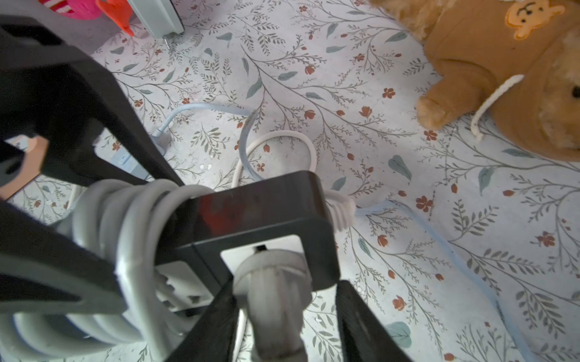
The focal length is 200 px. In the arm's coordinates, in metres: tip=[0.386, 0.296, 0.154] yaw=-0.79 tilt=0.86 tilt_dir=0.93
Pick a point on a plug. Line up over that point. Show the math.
Plug: pixel (269, 276)
Where the gripper would land: (288, 292)
Error right in the image: about -0.003 m
Error up in the image: about 0.007 m
Image right, in the arm's axes = (cos(yaw), sin(yaw)) = (cos(-0.79), sin(-0.79)) = (0.704, -0.710)
Image up, in the arm's axes = (-sin(yaw), cos(yaw)) = (0.710, 0.704)
Move = error right * image right + error up * image up = -0.003 * (0.704, -0.710) + 0.007 * (0.710, 0.704) = (0.003, 0.007) m
New position = tip + move = (0.386, 0.296) + (0.003, 0.007) = (0.389, 0.303) m
Length of the move = sqrt(0.003^2 + 0.007^2) = 0.008 m
Already lined up (within 0.02 m)? 0.008 < 0.02, so yes
